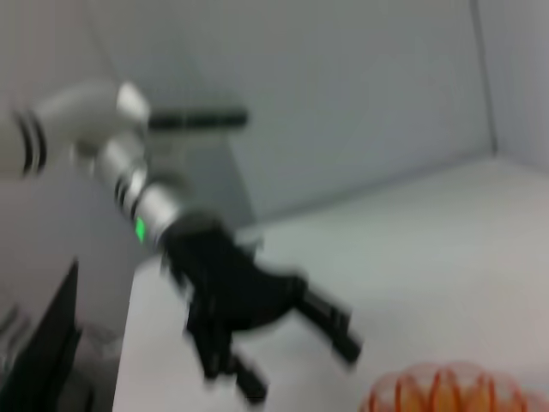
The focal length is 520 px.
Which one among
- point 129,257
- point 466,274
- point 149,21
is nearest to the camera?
point 466,274

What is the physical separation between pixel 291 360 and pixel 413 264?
0.598 ft

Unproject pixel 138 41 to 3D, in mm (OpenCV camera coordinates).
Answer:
(-180, -211, 666)

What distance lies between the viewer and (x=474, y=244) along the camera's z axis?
58.5 centimetres

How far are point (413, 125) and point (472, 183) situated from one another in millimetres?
112

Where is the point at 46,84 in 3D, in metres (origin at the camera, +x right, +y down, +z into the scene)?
(-0.334, -0.176, 0.751)

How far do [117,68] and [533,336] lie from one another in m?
0.564

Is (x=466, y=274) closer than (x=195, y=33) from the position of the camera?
Yes

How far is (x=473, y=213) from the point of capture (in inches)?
25.40

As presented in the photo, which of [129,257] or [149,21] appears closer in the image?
[149,21]

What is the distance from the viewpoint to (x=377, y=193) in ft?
2.513

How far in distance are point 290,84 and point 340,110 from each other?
0.078m

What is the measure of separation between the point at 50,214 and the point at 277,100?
47.5cm

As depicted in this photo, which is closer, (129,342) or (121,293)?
(129,342)

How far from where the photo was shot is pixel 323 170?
2.445 ft

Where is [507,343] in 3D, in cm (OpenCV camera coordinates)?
(19.1, 11.5, 44.2)

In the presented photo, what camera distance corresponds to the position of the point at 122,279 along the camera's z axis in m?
0.977

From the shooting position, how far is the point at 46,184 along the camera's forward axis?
2.906 ft

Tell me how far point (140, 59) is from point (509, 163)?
0.521 m

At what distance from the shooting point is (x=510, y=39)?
2.083ft

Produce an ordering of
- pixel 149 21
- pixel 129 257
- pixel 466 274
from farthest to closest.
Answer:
pixel 129 257 → pixel 149 21 → pixel 466 274

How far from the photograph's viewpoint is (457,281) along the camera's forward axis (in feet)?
1.748

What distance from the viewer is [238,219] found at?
0.786 m
